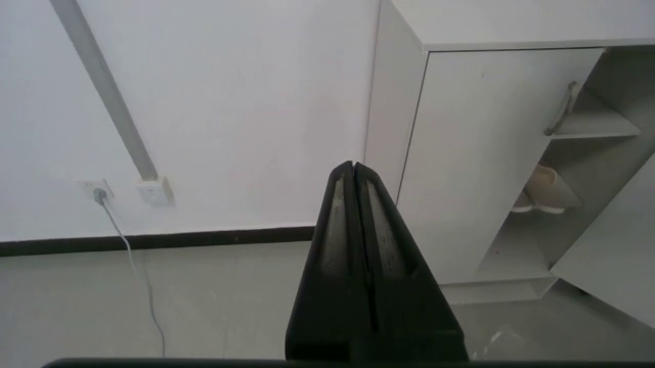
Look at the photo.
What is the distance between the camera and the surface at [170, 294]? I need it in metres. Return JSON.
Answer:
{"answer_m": 1.055}
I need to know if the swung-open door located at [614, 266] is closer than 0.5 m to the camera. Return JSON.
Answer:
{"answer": false}
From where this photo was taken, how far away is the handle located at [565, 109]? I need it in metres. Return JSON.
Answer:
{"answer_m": 0.509}
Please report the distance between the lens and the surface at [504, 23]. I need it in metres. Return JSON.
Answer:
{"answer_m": 0.466}
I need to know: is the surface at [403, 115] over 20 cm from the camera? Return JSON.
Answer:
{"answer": true}
